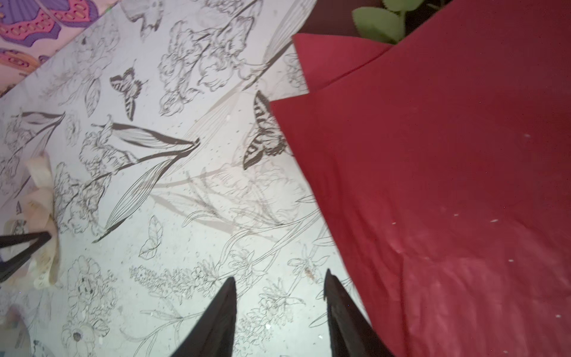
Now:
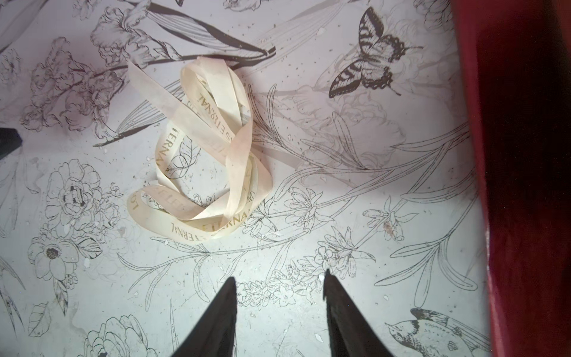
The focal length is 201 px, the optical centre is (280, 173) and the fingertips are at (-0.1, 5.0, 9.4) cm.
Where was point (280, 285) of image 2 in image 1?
[238, 338]
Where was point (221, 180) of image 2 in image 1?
[181, 254]
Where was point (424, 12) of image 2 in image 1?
[297, 85]
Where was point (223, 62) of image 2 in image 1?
[166, 158]
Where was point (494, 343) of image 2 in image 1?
out of view
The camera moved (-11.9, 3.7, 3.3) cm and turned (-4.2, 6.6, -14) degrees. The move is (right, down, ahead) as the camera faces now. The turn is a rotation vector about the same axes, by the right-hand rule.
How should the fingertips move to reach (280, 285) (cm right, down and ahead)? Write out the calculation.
Match in image 1: (238, 338)
Lens distortion: small
With the camera's turn undone = (238, 338) rotated by (4.2, -6.6, 14) degrees = (179, 304)
Shift in x = 179 − 280 = -101 px
Pixels from centre = 179 − 280 = -101 px
Depth = (focal length × move right − pixels from centre × move ahead) / shift = (201 × (-11.9) − (-101) × 3.3) / (-101) = (-2391.9 − (-333.3)) / (-101) = -2058.6 / (-101) = 20.4 cm
Right of the camera ≈ 0.0 cm
Down from the camera ≈ 10.7 cm
From the fingertips = (right, down, depth) − fingertips = (0.0, 10.7, 20.4) − (-0.1, 5.0, 9.4) = (0.1, 5.7, 11.0) cm
Between the fingers? no
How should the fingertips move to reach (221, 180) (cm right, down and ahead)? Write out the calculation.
Match in image 1: (181, 254)
Lens distortion: small
With the camera's turn undone = (181, 254) rotated by (4.2, -6.6, 14) degrees = (137, 212)
Shift in x = 137 − 221 = -84 px
Pixels from centre = 137 − 280 = -143 px
Depth = (focal length × move right − pixels from centre × move ahead) / shift = (201 × (-11.9) − (-143) × 3.3) / (-84) = (-2391.9 − (-471.9)) / (-84) = -1920 / (-84) = 22.9 cm
Right of the camera = (x − centre x) × depth / focal length = (221 − 280) × 22.9 / 201 = -6.7 cm
Down from the camera = (y − centre y) × depth / focal length = (180 − 173) × 22.9 / 201 = 0.8 cm
From the fingertips = (right, down, depth) − fingertips = (-6.7, 0.8, 22.9) − (-0.1, 5.0, 9.4) = (-6.6, -4.2, 13.5) cm
Between the fingers? no
